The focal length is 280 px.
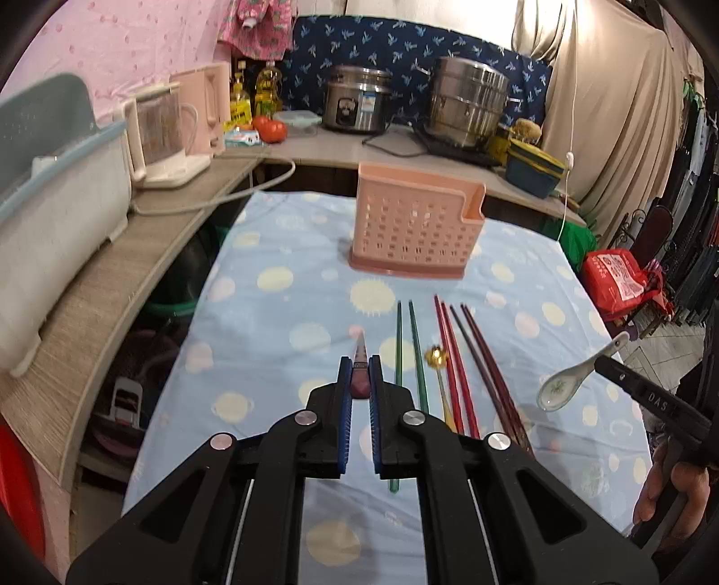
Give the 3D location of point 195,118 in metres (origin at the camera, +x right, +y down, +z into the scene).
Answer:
(-0.374, -0.395, 0.456)

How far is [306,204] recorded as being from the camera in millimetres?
532

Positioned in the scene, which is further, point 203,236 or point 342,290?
point 203,236

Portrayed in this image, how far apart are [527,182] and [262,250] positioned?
824mm

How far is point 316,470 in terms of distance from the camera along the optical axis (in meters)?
0.065

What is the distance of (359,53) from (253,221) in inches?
37.54

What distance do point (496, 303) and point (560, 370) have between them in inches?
5.76

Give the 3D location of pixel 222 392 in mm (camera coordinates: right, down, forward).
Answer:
(-144, 105, 251)

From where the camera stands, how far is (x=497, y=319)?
0.367 metres

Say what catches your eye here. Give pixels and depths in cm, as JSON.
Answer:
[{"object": "gold spoon", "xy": [437, 358], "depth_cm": 30.4}, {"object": "tabletop", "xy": [279, 315], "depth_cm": 33.3}, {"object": "white ceramic spoon", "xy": [566, 383], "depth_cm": 19.4}, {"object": "pink utensil basket", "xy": [414, 225], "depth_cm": 35.4}]

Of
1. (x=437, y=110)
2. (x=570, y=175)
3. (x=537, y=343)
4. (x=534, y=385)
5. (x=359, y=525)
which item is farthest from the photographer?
(x=570, y=175)

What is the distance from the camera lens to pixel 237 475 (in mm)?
60

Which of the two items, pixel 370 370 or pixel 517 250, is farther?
pixel 517 250

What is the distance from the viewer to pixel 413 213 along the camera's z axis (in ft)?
1.128

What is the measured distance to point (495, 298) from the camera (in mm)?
398

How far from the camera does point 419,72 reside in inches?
35.18

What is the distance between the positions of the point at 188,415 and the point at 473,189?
0.470 metres

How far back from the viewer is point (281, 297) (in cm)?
35.5
